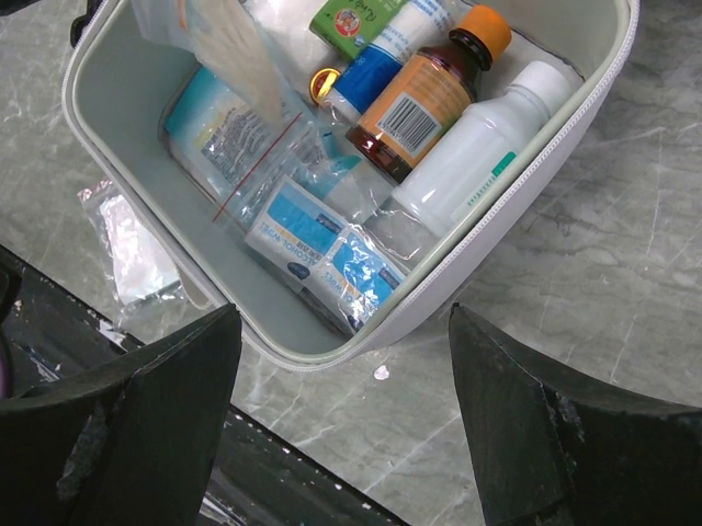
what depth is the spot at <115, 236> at about 342mm
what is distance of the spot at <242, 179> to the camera about 288mm
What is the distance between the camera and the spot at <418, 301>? about 187mm
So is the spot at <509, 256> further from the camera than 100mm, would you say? yes
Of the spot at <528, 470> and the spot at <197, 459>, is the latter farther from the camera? yes
